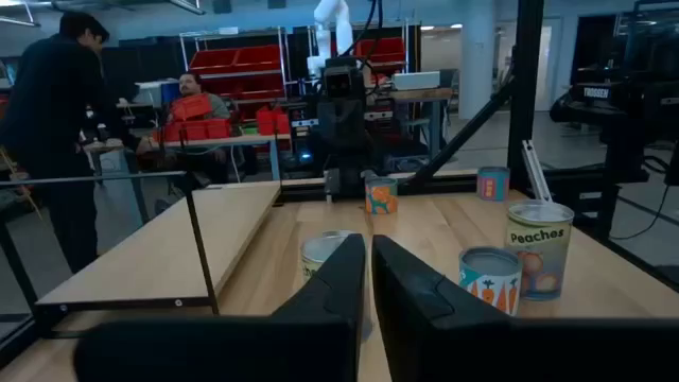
Question: Guess how far pixel (572, 278) is from the lens. Reply in plain English.
Answer: I'd estimate 1.4 ft.

Question: In terms of distance from the camera, by what margin does pixel (231, 83) exceed pixel (330, 115)? Reply in plain English.
Answer: Pixel (231, 83) is farther by 12.5 ft.

Question: Pick the farther one: pixel (476, 220) or pixel (428, 41). Reply in plain English.
Answer: Pixel (428, 41), by depth.

